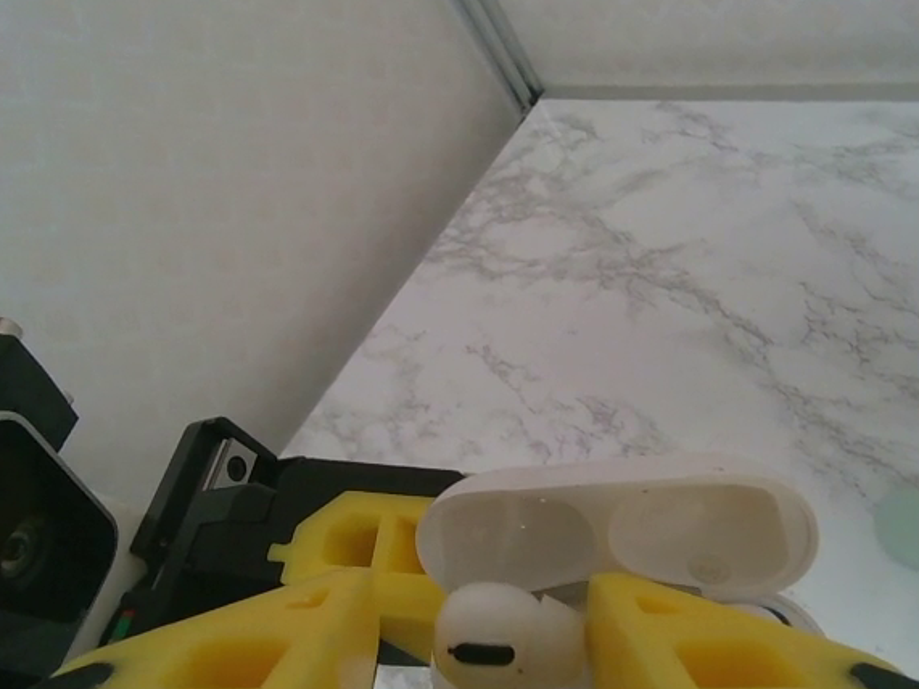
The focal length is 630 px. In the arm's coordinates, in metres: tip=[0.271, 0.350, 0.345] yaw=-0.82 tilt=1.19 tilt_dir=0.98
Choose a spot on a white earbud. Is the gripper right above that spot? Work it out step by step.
White earbud: pixel (509, 630)
Going straight down, the gripper lands at: (489, 591)
Offset right in the picture ≈ 0.004 m
Offset up in the picture ≈ -0.006 m
Picture right, in the arm's axes = (cos(yaw), sin(yaw)) = (cos(-0.82), sin(-0.82)) = (0.682, -0.731)
Picture up, in the arm's axes = (-sin(yaw), cos(yaw)) = (0.731, 0.682)
Move = offset right × picture right + offset up × picture up = 0.004 × (0.682, -0.731) + (-0.006) × (0.731, 0.682) = (-0.002, -0.007) m
Goal = tip + move = (0.271, 0.350) + (-0.002, -0.007) = (0.269, 0.343) m
Length of the move = √((-0.002)² + (-0.007)²) = 0.007 m
Lined up (within 0.02 m)? 0.007 < 0.02, so yes
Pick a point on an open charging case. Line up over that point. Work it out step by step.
Open charging case: pixel (673, 533)
Going straight down, the gripper lands at: (489, 591)
Offset right in the picture ≈ 0.027 m
Offset up in the picture ≈ 0.006 m
Picture right, in the arm's axes = (cos(yaw), sin(yaw)) = (cos(-0.82), sin(-0.82)) = (0.682, -0.731)
Picture up, in the arm's axes = (-sin(yaw), cos(yaw)) = (0.731, 0.682)
Move = offset right × picture right + offset up × picture up = 0.027 × (0.682, -0.731) + 0.006 × (0.731, 0.682) = (0.023, -0.016) m
Goal = tip + move = (0.271, 0.350) + (0.023, -0.016) = (0.294, 0.334) m
Length of the move = √(0.023² + (-0.016)²) = 0.028 m
Lined up to begin with (within 0.02 m)? 0.028 ≥ 0.02, so no
